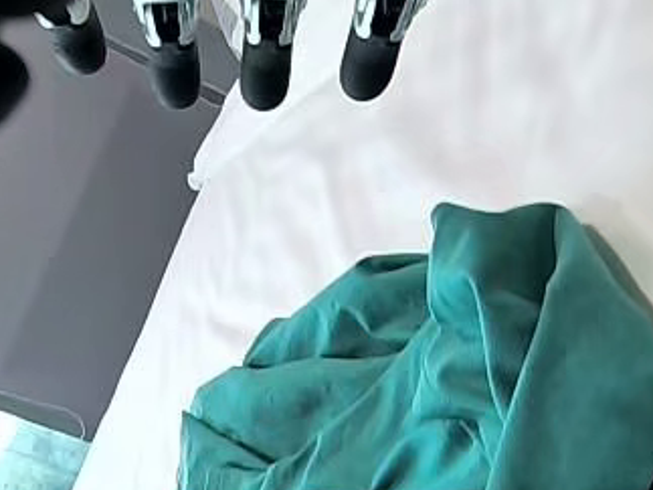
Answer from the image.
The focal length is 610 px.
I want the one farther from the camera, the point at <51, 246> or the point at <91, 41>. Use a full sentence. Comparing the point at <91, 41> and the point at <51, 246>, the more distant object is the point at <51, 246>.
Camera-to-point at <419, 243> range (cm)? Use a full sentence. From the viewpoint of this photo, the point at <419, 243> is 40.5 cm away.
What distance is the point at <627, 126> from the camera at (cm)? Use a full sentence. The z-distance from the camera to the point at <627, 126> is 31.5 cm.
What is the depth value of the point at <203, 337> (cm)? Use a full sentence. The range from the camera to the point at <203, 337> is 66.6 cm.
Where along the depth axis is the point at <166, 355>, counting from the camera (cm)? Use a full sentence. Along the camera's viewing axis, the point at <166, 355> is 74.9 cm out.
Is the separation between the point at <461, 250> and the camera under 60 cm? (Y/N) Y.
I need the actual distance from the point at <91, 41> to the point at <461, 250>, not the on-screen one. Measure in cm. Use a full sentence. The Euclidean distance from the point at <91, 41> to the point at <461, 250> measures 18.6 cm.
